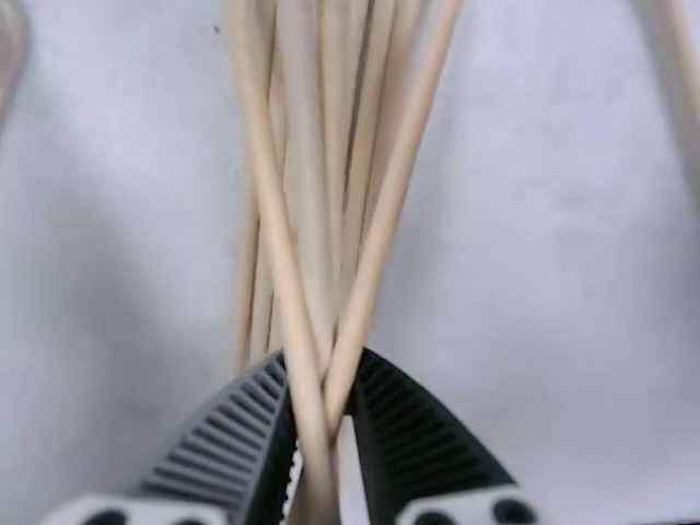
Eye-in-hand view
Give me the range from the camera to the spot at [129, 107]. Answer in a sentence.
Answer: The z-distance from the camera to the spot at [129, 107] is 0.128 m.
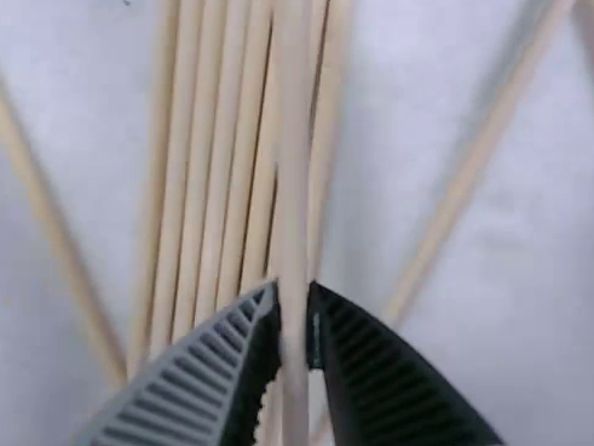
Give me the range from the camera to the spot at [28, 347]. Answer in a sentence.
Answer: The z-distance from the camera to the spot at [28, 347] is 0.173 m.
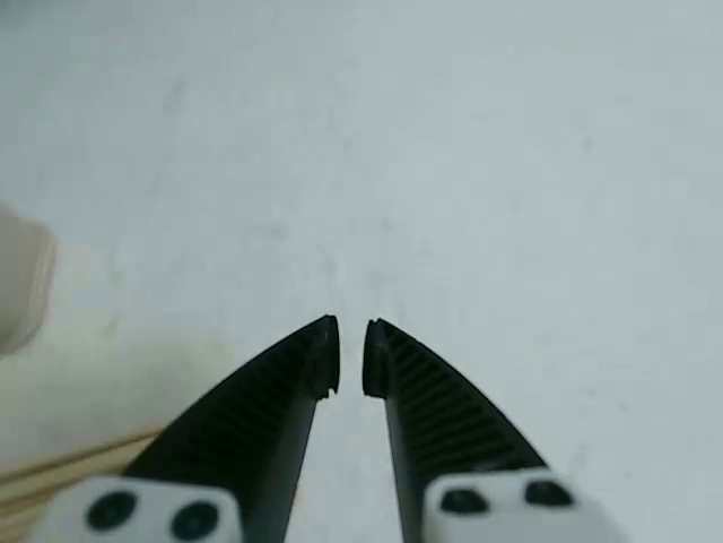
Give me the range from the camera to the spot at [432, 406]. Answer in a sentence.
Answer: The z-distance from the camera to the spot at [432, 406] is 0.102 m.
